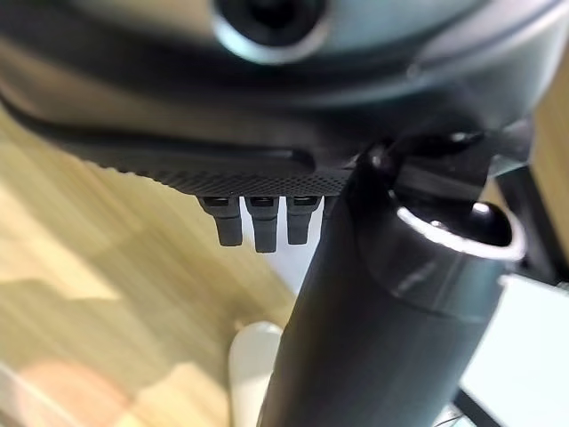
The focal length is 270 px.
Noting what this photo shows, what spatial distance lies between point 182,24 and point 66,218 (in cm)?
24.1

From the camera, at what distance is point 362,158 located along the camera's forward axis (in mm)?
62

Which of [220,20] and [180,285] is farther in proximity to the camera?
[180,285]

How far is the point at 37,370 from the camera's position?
0.128m

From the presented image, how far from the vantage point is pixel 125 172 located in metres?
0.065

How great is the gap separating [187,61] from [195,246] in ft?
0.926

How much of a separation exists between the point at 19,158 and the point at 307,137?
0.271 m

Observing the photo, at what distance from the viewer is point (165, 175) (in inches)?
2.79

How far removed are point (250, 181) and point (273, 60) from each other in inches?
1.66

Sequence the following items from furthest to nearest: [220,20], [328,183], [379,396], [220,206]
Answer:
[220,206]
[328,183]
[379,396]
[220,20]

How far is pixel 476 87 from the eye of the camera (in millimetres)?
46

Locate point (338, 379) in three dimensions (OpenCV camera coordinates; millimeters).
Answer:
(10, 36, 63)

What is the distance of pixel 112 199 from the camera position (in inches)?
10.67

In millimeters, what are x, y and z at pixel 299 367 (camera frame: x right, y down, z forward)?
(1, 37, 69)

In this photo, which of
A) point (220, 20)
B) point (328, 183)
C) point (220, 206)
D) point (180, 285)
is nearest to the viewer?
point (220, 20)

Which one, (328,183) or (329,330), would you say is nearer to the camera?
(329,330)

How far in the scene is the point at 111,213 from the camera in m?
0.262

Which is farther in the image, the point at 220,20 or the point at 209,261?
the point at 209,261

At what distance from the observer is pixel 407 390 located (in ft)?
0.197

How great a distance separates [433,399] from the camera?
6.2cm

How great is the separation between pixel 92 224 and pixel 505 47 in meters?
0.284

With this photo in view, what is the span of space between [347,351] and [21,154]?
0.291 metres

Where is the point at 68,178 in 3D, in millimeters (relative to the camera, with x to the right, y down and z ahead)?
(-205, -41, 242)
